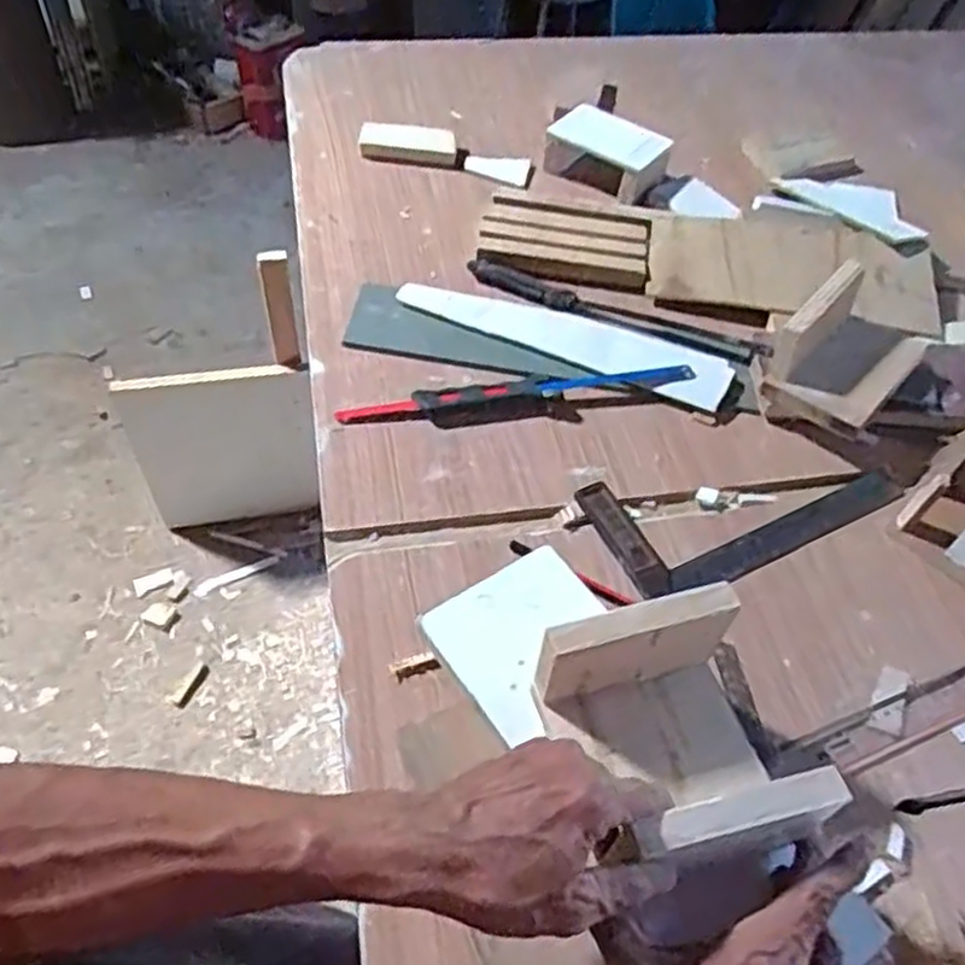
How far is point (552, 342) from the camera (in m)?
0.76
